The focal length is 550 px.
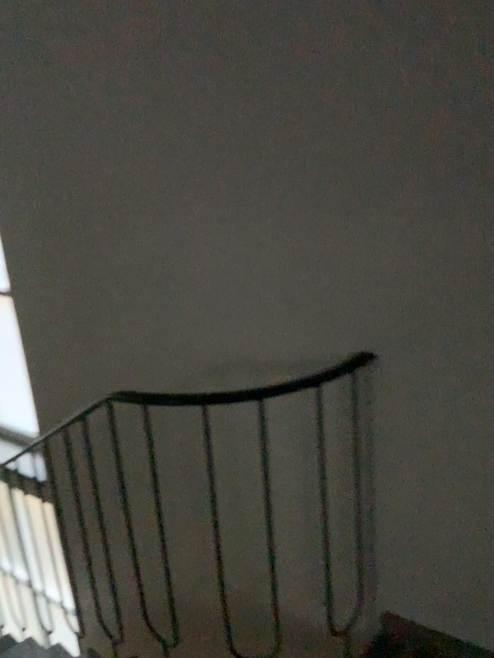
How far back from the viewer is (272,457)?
72.1 inches

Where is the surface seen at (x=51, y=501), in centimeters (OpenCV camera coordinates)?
(-73, 67, 206)

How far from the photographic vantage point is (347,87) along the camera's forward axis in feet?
4.44

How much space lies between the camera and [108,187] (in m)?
1.94

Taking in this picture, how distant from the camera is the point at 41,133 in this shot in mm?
2070

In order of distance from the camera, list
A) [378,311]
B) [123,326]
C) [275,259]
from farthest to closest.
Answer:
[123,326] > [275,259] > [378,311]

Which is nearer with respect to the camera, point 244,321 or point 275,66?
point 275,66

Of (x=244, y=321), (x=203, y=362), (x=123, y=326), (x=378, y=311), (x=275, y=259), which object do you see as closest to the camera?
(x=378, y=311)

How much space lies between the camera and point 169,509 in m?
2.14

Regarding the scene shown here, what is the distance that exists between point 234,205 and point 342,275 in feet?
1.30

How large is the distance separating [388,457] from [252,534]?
0.67 metres

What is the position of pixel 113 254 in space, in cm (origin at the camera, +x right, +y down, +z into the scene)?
(-48, -25, 202)

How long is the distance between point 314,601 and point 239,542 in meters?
0.32

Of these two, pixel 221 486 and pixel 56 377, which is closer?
pixel 221 486

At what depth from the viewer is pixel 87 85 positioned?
186 centimetres

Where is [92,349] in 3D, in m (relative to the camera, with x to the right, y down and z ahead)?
(-0.62, 0.11, 2.24)

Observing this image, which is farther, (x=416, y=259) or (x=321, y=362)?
(x=321, y=362)

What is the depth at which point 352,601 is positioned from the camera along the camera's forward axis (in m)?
1.79

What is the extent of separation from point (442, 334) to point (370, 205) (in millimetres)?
371

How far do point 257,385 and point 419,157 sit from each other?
0.85 meters

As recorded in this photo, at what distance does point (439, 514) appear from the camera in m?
1.52

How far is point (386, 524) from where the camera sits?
64.4 inches

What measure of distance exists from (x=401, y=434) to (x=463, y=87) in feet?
2.90
